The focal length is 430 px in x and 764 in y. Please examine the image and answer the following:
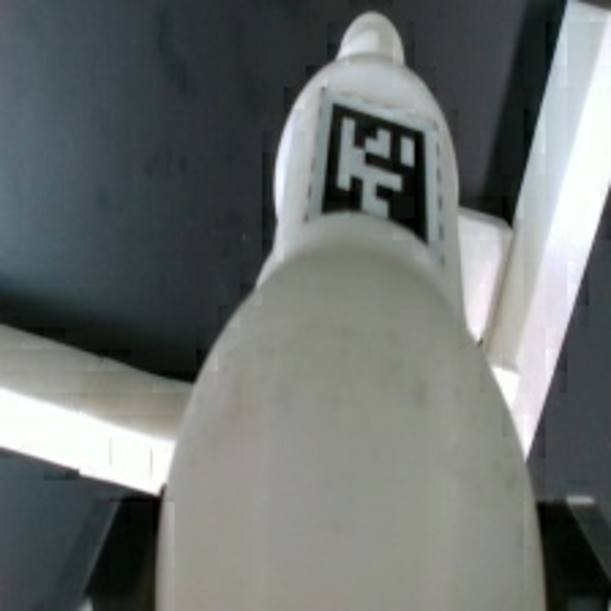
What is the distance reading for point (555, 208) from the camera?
0.188 m

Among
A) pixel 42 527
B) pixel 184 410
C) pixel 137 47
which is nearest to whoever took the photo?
pixel 137 47

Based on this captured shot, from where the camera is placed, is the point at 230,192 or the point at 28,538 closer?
the point at 230,192

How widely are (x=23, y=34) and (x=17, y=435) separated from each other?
108 millimetres

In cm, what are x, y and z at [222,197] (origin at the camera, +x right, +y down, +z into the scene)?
(-4.4, -2.9, 21.7)

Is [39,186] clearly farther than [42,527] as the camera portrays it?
No

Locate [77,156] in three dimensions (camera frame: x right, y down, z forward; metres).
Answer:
(-0.113, -0.039, 0.211)

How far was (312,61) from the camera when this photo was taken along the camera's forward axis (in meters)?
0.201

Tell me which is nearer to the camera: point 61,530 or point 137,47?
point 137,47

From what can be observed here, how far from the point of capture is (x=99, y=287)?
0.228 m

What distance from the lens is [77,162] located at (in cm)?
21.1

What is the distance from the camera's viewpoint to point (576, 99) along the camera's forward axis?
0.598 ft

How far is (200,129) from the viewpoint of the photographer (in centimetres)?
20.8

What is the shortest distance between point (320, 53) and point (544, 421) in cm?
17.6

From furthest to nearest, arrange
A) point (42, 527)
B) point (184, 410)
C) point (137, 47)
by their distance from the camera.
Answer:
point (42, 527) → point (184, 410) → point (137, 47)

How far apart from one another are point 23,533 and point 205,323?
0.478 feet

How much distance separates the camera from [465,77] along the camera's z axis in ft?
0.669

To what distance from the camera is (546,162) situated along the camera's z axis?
0.197 meters

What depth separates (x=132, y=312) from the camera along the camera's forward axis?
0.231 meters

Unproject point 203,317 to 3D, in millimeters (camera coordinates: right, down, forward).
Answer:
(-58, 5, 233)

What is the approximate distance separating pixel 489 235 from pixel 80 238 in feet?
0.673

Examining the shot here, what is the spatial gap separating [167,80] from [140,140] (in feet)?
0.073

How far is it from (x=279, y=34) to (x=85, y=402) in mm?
138
